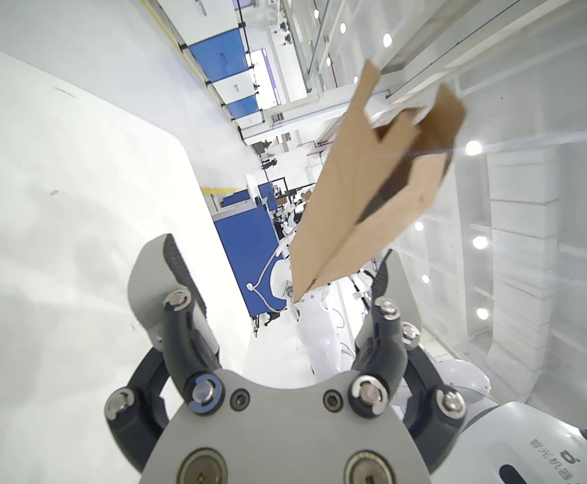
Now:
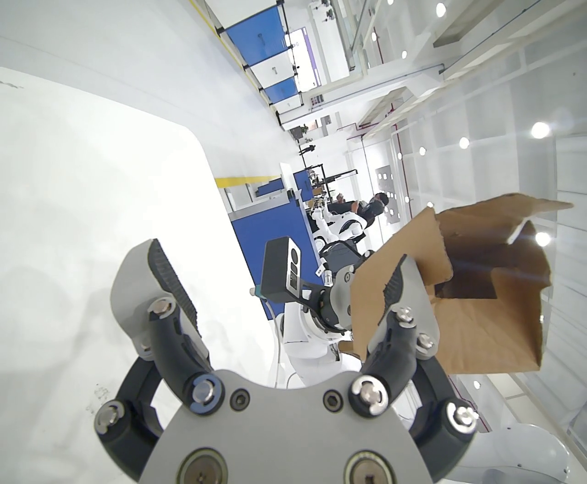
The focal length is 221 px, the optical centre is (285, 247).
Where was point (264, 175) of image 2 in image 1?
[229, 187]
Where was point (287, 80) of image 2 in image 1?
[248, 98]
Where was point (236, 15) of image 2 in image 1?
[199, 34]
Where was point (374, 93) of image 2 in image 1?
[330, 114]
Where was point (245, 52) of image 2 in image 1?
[208, 69]
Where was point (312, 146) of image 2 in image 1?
[274, 161]
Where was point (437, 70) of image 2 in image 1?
[384, 95]
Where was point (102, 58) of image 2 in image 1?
[71, 68]
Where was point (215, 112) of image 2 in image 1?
[179, 124]
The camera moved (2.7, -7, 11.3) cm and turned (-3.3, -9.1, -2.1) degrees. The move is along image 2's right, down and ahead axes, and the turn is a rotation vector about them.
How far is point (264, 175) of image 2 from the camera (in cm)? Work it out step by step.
In image 1: (229, 187)
Lens distortion: small
With the camera's turn undone = (229, 187) rotated by (3.3, 9.1, 2.1) degrees = (267, 173)
Parallax in x = 267 - 264 = 3 px, too small to triangulate
Depth by eye ~ 380.1 cm
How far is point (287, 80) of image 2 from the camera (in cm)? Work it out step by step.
In image 1: (248, 98)
Lens distortion: too large to triangulate
Depth by eye ~ 489.6 cm
